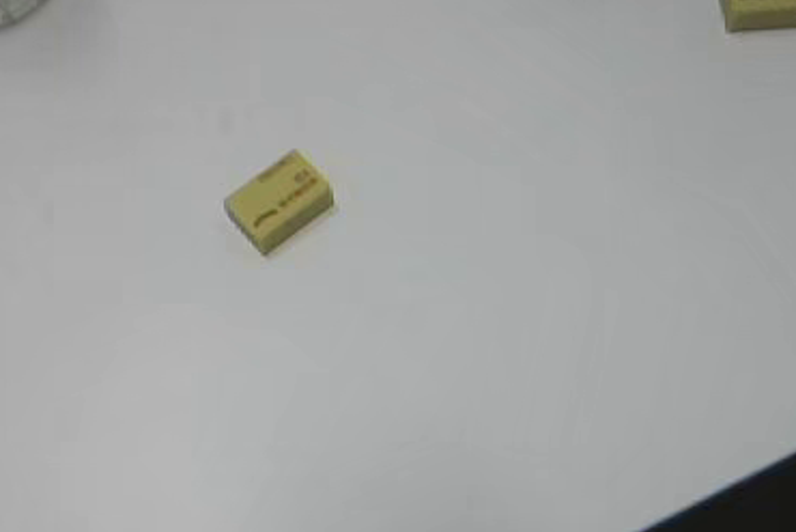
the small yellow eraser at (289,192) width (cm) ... 2
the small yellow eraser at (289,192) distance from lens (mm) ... 358
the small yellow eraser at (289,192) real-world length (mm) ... 32
